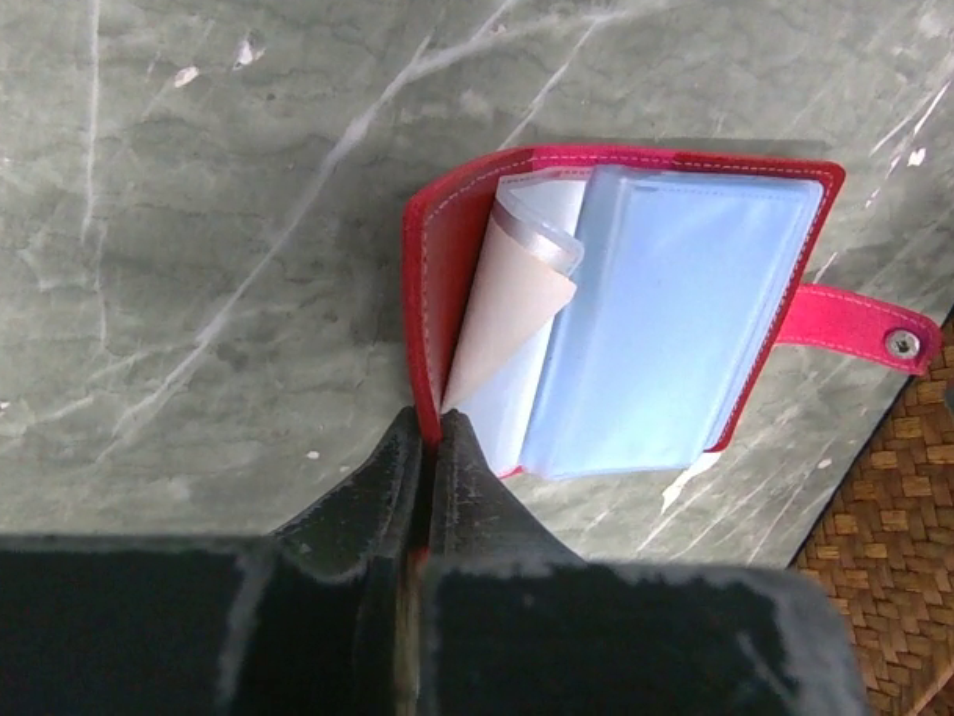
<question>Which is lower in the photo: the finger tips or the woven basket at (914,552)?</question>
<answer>The woven basket at (914,552).</answer>
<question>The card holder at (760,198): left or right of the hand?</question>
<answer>right</answer>
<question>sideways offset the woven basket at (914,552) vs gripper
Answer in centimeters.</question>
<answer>19.5 right</answer>
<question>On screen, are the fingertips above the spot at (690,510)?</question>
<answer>Yes.</answer>
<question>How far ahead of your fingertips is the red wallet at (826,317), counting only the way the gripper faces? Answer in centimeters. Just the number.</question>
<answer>6.7</answer>
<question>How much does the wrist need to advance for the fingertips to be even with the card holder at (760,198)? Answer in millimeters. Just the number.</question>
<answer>62</answer>
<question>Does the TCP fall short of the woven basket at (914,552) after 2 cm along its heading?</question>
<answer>Yes.</answer>
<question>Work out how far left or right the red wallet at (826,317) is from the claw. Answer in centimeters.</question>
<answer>12.4 right</answer>
